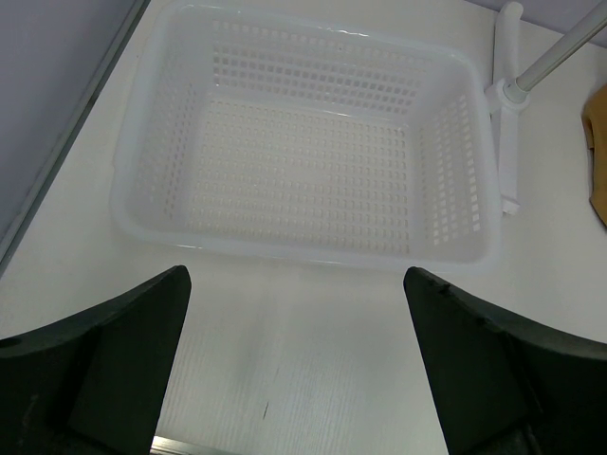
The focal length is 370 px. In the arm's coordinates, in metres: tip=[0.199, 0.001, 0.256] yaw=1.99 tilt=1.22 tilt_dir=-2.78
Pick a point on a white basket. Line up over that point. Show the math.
White basket: at (281, 136)
Where the gripper would land: (261, 332)
Offset right in the picture ≈ 0.012 m
Offset up in the picture ≈ 0.230 m
Picture right, in the arm's axes = (cos(yaw), sin(yaw)) = (cos(1.99), sin(1.99)) = (-0.407, 0.913)
Picture up, in the arm's axes = (-sin(yaw), cos(yaw)) = (-0.913, -0.407)
Move = offset right × picture right + offset up × picture up = 0.012 × (-0.407, 0.913) + 0.230 × (-0.913, -0.407) = (-0.215, -0.083) m
New position = tip + move = (0.199, 0.001) + (-0.215, -0.083) = (-0.016, -0.082) m
Distance to move = √((-0.215)² + (-0.083)²) = 0.230 m
Already lined up (within 0.02 m)? 0.230 ≥ 0.02, so no
